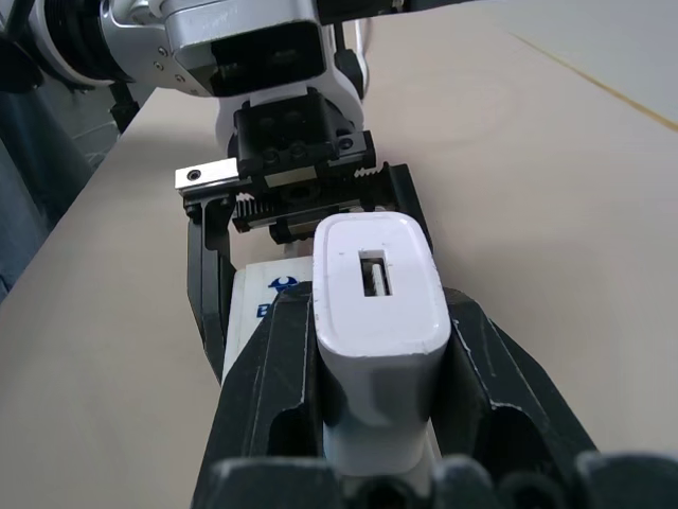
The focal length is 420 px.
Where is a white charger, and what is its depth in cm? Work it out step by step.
Location: (379, 308)
Edge pixels: (319, 347), (447, 338)
Size in pixels = sqrt((447 - 319)**2 + (347 - 338)**2) = 128 px
True size ~ 2.1 cm
Distance from the camera = focal length * true size / size in pixels = 420 * 2.1 / 128 = 6.9 cm
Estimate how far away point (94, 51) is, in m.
0.245
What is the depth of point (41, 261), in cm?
25.0
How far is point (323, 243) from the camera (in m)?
0.084
